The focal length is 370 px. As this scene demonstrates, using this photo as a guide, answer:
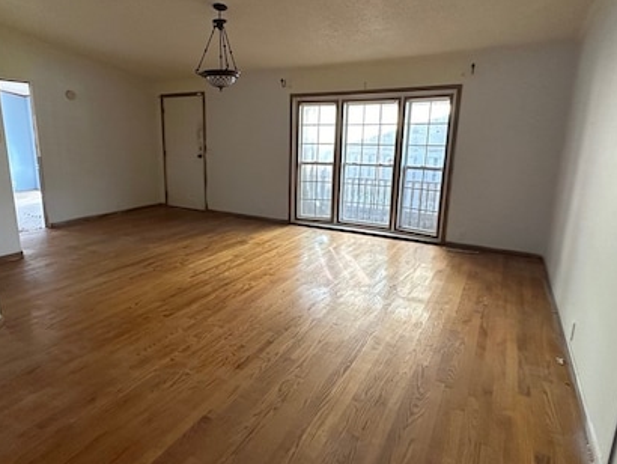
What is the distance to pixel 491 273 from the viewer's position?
157 inches

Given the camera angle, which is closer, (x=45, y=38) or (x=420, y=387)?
(x=420, y=387)

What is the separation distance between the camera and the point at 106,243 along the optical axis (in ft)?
14.3

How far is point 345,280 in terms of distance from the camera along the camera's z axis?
3.57 metres

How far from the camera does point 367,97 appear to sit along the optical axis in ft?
16.8

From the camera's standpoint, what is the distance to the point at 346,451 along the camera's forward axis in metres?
1.63

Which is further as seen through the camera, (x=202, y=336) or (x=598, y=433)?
(x=202, y=336)

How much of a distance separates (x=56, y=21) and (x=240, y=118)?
277cm

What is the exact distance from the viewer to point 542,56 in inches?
164

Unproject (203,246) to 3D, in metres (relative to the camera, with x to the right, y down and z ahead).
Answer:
(-1.34, 0.18, 4.47)

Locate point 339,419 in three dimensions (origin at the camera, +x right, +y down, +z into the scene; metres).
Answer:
(0.13, 0.89, 1.80)

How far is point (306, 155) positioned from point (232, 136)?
1328mm

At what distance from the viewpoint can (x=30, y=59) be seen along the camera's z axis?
4.31m

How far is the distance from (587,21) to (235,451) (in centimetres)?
427

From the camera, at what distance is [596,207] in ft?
7.57

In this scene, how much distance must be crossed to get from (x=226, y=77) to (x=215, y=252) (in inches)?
76.7

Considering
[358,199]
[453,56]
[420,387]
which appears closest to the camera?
[420,387]

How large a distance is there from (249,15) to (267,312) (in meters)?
2.74

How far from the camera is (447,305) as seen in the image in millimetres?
3168

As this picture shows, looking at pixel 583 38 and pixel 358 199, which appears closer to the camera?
pixel 583 38

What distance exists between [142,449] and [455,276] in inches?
126

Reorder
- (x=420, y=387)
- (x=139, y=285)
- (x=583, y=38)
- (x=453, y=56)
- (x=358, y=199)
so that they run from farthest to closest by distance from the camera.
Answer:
(x=358, y=199), (x=453, y=56), (x=583, y=38), (x=139, y=285), (x=420, y=387)

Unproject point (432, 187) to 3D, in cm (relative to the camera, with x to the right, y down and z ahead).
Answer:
(157, -59, 506)
